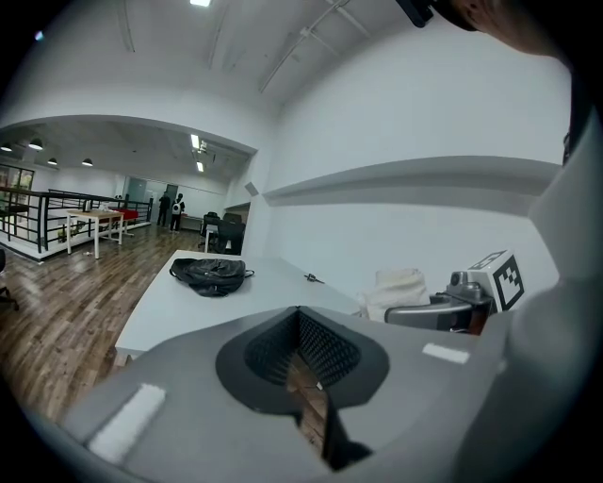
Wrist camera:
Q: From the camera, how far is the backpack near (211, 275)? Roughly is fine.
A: around 0.5 metres
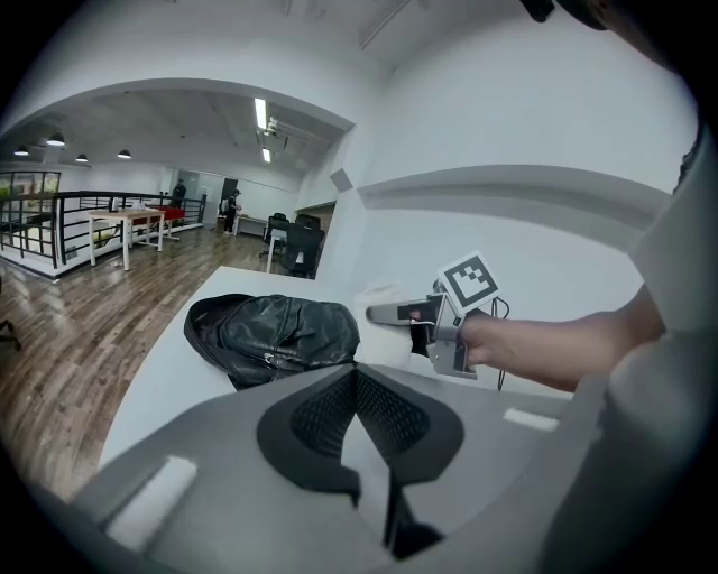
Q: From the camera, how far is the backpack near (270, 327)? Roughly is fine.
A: around 0.3 metres
